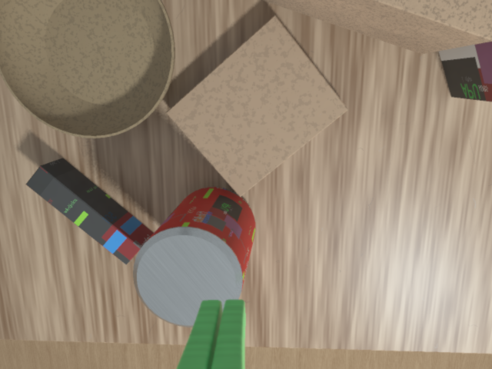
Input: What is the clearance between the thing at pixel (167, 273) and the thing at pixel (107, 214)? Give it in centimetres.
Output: 2.1 centimeters
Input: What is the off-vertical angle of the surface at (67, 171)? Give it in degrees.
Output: 0 degrees
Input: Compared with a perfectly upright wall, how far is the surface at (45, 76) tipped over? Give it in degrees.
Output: 56 degrees
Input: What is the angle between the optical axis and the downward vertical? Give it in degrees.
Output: 16 degrees
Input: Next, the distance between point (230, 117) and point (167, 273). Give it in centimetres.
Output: 13.4 centimeters
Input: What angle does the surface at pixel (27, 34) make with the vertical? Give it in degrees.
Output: 52 degrees
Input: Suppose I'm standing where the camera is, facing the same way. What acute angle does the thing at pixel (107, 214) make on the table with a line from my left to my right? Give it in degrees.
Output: 42 degrees
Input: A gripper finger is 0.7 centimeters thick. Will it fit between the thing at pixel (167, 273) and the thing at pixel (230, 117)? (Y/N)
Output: N
